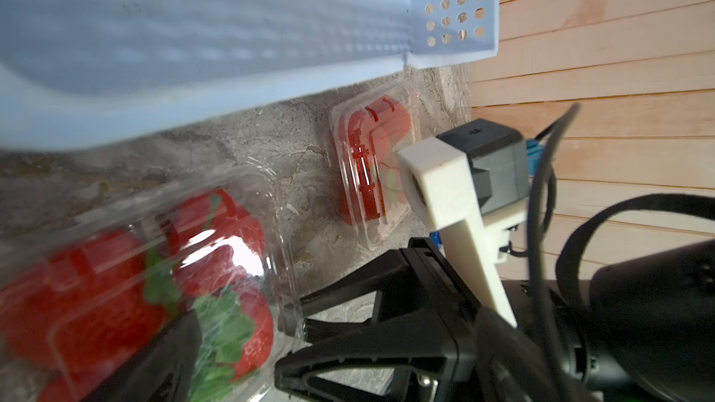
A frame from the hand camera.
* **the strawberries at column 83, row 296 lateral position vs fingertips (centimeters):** 7.5 left
